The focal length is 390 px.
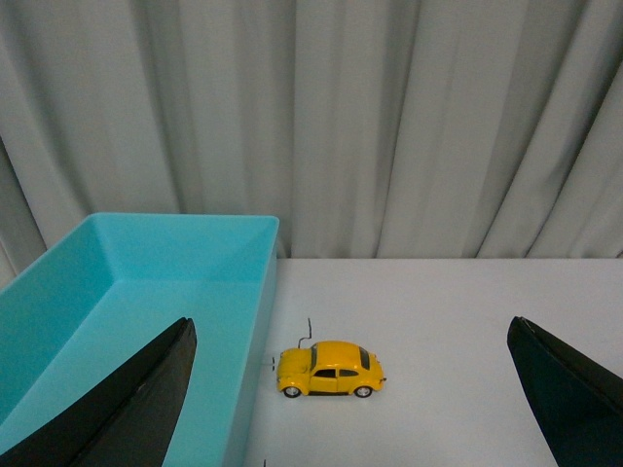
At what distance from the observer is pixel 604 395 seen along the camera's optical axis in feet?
0.234

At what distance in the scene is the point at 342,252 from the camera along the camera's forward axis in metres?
0.579

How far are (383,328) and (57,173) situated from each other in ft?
1.451

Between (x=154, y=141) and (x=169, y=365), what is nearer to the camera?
(x=169, y=365)

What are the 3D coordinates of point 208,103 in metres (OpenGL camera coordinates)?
(-0.116, 0.153, -0.437)

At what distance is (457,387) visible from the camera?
1.270 feet

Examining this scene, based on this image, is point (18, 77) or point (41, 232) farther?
point (41, 232)

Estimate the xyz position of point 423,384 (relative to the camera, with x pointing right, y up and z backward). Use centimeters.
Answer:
(11.4, -14.7, -39.0)

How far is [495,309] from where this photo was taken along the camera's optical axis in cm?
48.8

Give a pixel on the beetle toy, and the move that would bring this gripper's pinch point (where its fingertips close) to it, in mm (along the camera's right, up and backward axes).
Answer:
(329, 369), offset (8, -100, -261)

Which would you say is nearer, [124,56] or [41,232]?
[124,56]

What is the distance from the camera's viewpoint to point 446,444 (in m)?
0.337

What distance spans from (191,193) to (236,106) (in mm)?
141

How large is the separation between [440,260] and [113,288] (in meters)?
0.463

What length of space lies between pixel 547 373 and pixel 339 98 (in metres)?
0.401

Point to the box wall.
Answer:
(260, 321)

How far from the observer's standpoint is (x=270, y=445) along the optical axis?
33.6 centimetres

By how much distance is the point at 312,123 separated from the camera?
0.452m

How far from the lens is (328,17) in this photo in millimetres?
388
